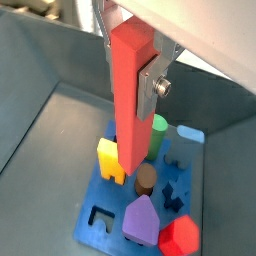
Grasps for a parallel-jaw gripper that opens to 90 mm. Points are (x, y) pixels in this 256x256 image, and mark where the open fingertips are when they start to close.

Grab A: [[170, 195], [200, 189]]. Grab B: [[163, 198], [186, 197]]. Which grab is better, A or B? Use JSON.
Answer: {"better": "B", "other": "finger_hits_object"}

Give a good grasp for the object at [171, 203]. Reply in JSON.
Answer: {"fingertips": [[158, 198], [189, 192]]}

